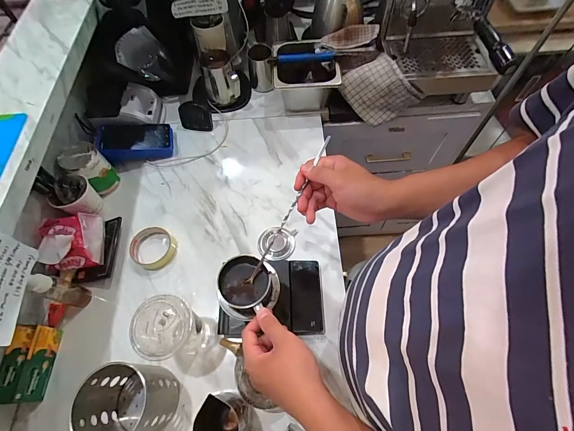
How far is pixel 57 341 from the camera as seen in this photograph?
547 millimetres

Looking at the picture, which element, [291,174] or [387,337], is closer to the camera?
[387,337]

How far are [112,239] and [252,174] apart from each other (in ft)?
1.059

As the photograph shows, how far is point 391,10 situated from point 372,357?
75.1 centimetres

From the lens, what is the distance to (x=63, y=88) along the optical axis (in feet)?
1.700

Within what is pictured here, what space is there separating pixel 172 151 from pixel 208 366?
1.542 feet

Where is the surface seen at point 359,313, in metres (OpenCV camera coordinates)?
(0.083, 0.112, 0.353)

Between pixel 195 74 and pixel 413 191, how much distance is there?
0.704 metres

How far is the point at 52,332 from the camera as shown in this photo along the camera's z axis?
0.531 meters

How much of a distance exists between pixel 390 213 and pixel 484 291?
0.198 meters

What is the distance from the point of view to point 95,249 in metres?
0.583

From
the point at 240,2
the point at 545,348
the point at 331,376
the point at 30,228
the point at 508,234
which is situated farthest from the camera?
the point at 240,2

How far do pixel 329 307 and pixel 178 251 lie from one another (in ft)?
1.055

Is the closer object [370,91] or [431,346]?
[431,346]

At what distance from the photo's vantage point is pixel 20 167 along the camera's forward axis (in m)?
0.432

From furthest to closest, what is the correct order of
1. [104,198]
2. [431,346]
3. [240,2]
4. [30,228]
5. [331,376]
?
1. [240,2]
2. [104,198]
3. [30,228]
4. [331,376]
5. [431,346]

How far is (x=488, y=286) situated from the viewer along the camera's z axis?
8.17 inches

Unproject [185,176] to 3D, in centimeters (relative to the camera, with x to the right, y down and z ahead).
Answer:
(-23.3, -9.1, 70.7)

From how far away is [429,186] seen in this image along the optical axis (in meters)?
0.388

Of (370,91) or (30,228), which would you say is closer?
(30,228)

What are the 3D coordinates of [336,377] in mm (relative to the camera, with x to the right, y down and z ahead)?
(83, 272, 516)

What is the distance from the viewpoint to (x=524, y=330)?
0.177m

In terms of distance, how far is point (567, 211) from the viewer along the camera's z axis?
175 mm
